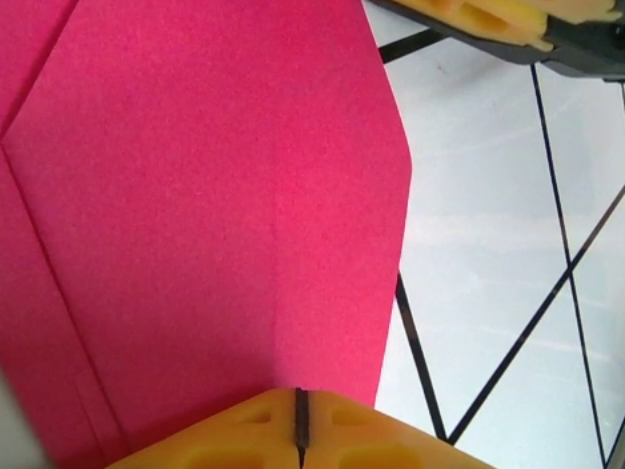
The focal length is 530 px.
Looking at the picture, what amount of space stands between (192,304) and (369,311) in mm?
45

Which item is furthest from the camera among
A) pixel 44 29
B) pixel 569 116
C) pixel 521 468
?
pixel 569 116

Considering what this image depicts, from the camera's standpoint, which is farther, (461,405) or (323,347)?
(461,405)

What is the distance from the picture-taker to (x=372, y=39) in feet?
0.38

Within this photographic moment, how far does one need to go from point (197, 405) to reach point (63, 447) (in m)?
0.02

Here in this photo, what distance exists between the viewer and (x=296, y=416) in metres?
0.08

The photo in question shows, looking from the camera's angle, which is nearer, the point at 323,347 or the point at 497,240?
the point at 323,347

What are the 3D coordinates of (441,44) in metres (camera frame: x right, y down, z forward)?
(0.034, -0.050, 0.139)

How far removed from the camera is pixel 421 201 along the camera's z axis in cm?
13.2

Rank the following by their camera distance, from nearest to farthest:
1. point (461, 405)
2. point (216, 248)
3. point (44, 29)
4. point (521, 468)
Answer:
point (44, 29), point (216, 248), point (461, 405), point (521, 468)

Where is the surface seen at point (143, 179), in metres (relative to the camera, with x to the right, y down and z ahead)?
(-0.025, -0.008, 0.076)

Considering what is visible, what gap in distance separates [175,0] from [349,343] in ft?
0.24

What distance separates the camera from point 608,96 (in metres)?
0.24

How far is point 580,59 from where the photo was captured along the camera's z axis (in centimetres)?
9.7

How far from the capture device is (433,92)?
136 mm

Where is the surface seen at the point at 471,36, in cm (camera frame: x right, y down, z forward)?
(3.3, -4.1, 10.9)

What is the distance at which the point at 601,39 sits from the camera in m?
0.09

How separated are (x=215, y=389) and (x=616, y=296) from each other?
227 millimetres

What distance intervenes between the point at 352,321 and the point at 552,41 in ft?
0.21

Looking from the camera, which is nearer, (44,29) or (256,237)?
(44,29)

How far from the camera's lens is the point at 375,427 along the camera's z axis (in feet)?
0.25

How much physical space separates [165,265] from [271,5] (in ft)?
0.16

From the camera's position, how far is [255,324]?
3.59 inches
